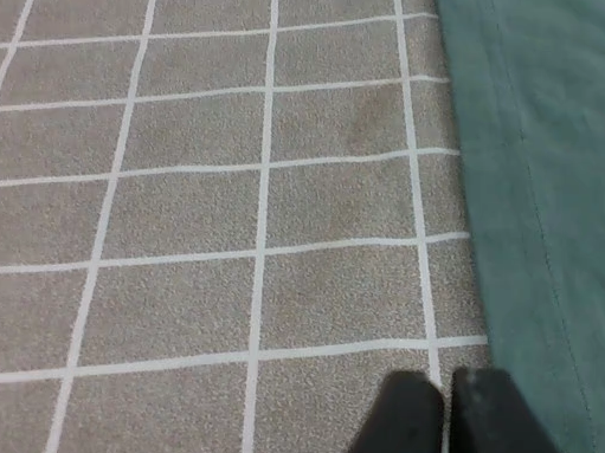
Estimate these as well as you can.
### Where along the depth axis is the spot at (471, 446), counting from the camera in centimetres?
The spot at (471, 446) is at a depth of 9.6 cm.

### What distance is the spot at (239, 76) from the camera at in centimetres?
Relative to the camera, the spot at (239, 76) sits at a depth of 38.8 cm.

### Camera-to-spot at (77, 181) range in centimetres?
In this image, the depth of the spot at (77, 181) is roughly 35.4 cm.

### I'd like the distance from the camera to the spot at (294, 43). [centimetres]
The spot at (294, 43) appears at a camera distance of 40.1 cm.

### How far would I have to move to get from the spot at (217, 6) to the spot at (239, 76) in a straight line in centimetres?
Straight-line distance, the spot at (217, 6) to the spot at (239, 76): 5.0 cm.

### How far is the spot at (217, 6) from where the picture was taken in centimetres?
In this image, the depth of the spot at (217, 6) is roughly 42.4 cm.

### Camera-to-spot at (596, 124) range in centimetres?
Relative to the camera, the spot at (596, 124) sits at a depth of 34.9 cm.

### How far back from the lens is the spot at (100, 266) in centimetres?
The camera is separated from the spot at (100, 266) by 32.4 cm.

